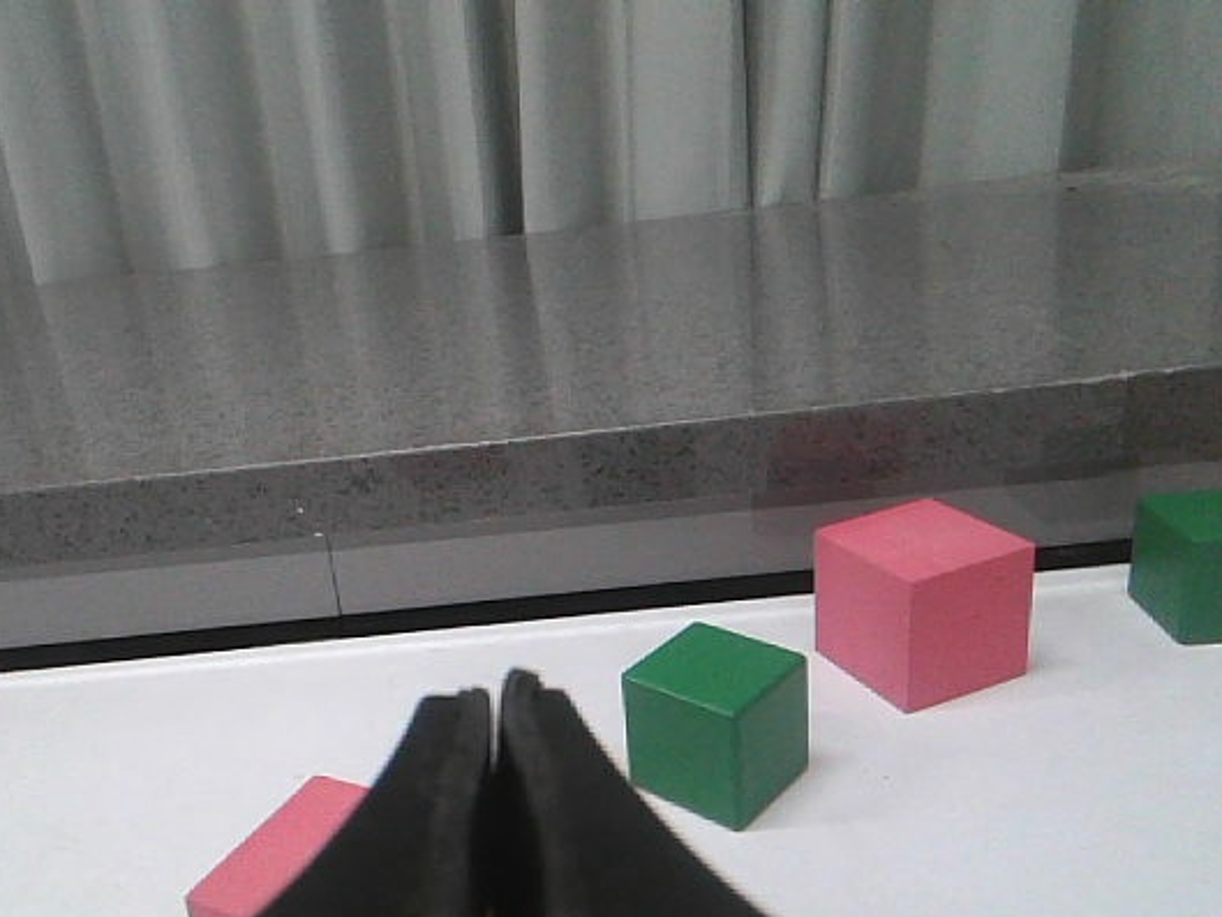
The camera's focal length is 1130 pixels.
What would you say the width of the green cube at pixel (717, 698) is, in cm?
6.6 cm
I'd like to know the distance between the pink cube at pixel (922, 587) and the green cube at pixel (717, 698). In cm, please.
10.4 cm
